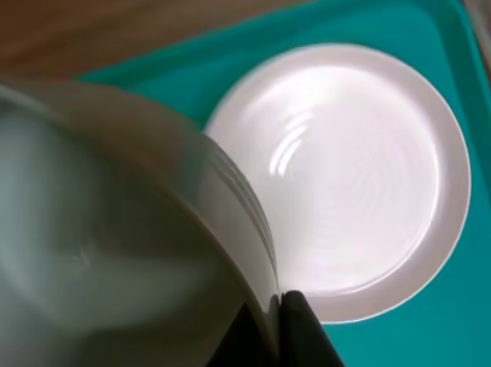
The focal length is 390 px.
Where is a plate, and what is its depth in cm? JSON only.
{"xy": [333, 126], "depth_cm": 27.1}
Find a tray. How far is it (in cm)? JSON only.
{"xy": [471, 335], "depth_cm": 29.8}
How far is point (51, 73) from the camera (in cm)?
26.0
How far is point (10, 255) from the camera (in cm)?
12.8
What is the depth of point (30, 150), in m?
0.117
